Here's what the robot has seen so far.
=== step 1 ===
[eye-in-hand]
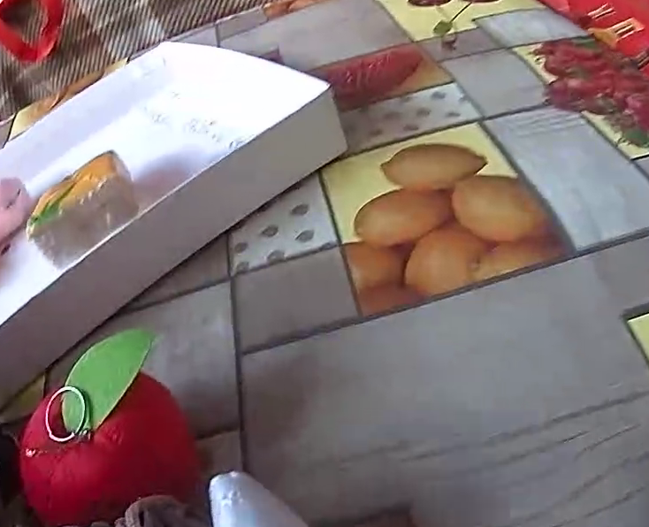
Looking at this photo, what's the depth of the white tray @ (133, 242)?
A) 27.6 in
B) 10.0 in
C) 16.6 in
B)
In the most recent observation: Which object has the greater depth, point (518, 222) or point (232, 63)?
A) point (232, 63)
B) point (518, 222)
A)
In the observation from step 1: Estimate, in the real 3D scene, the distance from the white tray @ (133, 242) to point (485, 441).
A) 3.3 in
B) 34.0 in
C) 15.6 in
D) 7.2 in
D)
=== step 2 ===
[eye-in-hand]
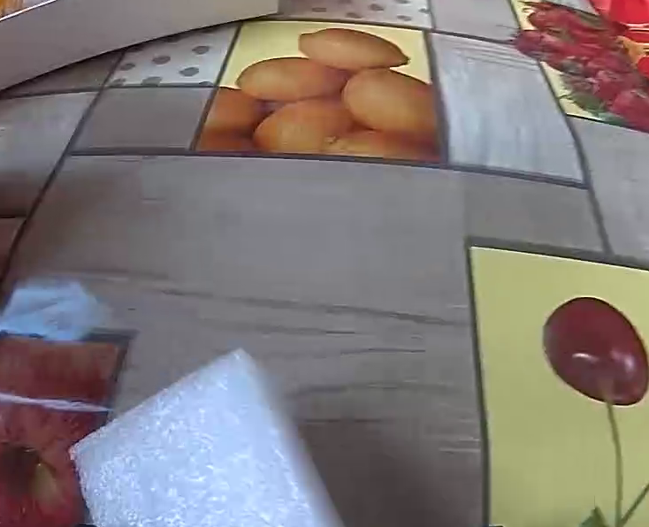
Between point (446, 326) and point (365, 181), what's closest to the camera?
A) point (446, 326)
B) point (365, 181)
A)
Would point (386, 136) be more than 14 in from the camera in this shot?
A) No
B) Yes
A)
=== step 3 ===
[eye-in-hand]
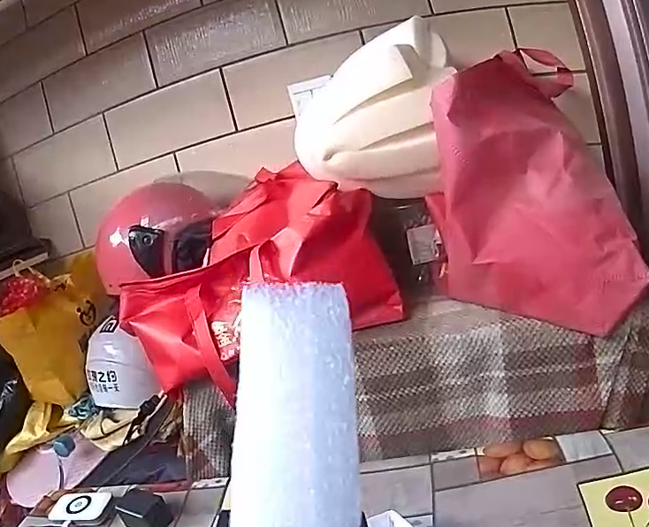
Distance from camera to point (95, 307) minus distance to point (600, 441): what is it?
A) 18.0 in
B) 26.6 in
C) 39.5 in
A)
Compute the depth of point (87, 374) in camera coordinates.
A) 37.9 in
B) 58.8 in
A)
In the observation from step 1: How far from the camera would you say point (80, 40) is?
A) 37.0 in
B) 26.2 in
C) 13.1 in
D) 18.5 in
B)
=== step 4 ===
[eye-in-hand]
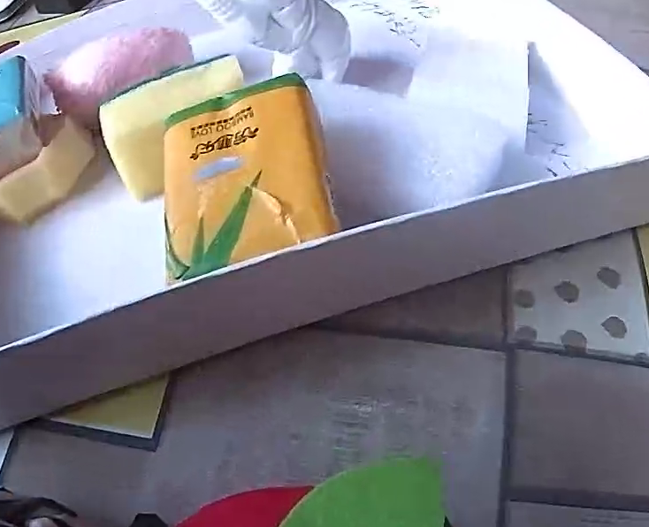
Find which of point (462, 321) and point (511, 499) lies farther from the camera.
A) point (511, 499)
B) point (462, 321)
B)
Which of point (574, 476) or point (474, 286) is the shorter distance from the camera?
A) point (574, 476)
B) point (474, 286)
A)
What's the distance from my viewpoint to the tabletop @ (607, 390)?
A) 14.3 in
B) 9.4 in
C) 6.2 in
C)
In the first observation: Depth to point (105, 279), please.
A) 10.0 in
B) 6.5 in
A)
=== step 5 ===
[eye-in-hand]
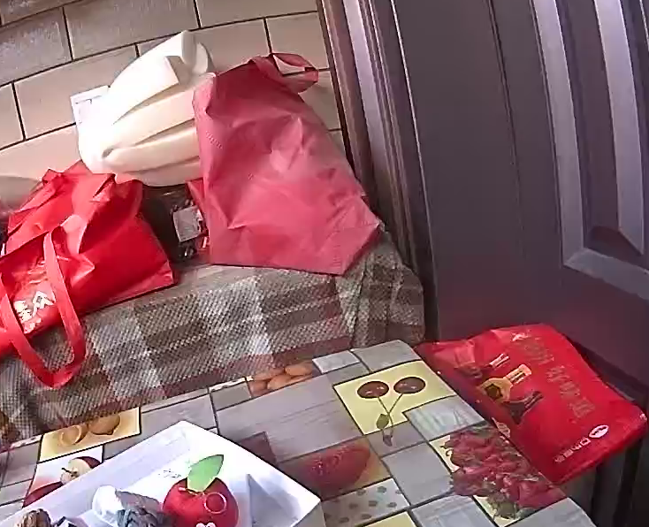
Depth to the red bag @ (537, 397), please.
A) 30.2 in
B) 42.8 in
A)
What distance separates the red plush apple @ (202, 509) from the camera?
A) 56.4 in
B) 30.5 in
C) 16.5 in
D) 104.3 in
C)
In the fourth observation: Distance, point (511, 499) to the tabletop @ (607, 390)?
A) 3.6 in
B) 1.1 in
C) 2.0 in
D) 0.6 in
C)
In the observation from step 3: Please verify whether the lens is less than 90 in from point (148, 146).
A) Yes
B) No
A)
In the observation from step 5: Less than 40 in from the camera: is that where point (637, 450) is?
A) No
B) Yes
B)
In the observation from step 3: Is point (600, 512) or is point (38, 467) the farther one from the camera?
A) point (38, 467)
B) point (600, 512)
A)
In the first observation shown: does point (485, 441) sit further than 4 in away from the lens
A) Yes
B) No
A)
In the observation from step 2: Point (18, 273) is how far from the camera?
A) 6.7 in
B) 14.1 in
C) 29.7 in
A)
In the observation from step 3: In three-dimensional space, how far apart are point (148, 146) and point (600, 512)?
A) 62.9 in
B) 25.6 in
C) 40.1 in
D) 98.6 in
C)
